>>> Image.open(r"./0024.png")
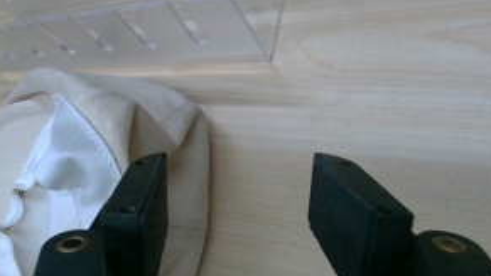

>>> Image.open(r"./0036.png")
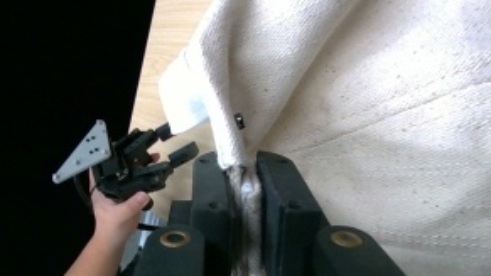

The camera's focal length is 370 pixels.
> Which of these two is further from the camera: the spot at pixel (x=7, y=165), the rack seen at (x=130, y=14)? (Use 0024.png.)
the spot at pixel (x=7, y=165)
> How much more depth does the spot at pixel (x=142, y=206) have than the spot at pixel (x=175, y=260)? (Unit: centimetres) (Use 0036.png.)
39.2 cm
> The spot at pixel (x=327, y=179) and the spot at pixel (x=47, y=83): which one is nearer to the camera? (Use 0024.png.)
the spot at pixel (x=327, y=179)
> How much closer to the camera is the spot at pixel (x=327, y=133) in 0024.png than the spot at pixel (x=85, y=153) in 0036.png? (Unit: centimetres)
19.8 cm
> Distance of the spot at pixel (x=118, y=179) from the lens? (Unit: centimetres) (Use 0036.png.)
44.7 cm
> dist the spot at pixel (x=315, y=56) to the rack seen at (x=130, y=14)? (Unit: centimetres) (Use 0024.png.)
11.6 cm
